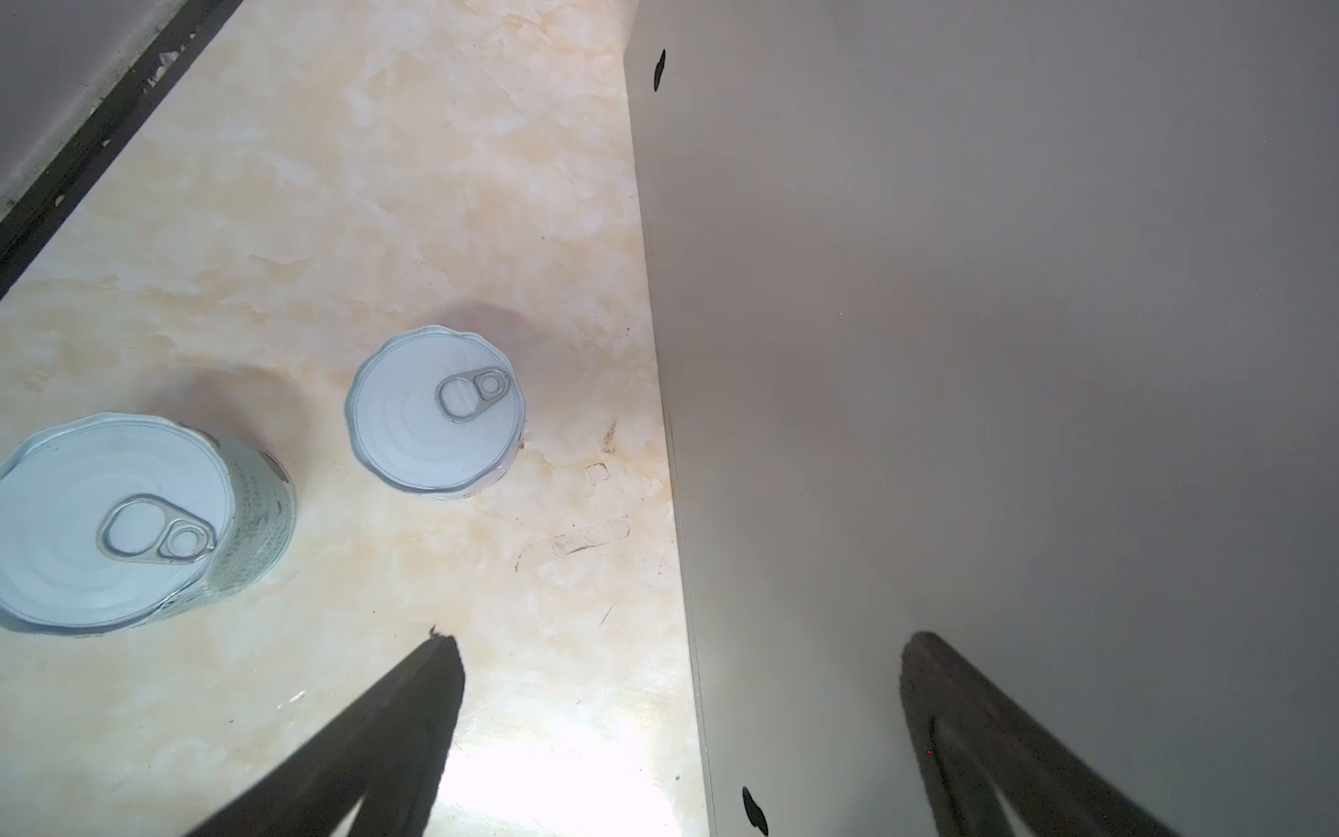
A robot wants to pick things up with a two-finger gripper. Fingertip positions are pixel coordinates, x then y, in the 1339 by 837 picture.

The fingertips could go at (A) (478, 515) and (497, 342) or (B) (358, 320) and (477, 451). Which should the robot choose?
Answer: A

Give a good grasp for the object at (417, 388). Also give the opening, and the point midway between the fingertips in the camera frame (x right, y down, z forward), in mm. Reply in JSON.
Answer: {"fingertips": [[357, 474], [524, 377]], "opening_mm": 90, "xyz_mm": [-119, 12, 242]}

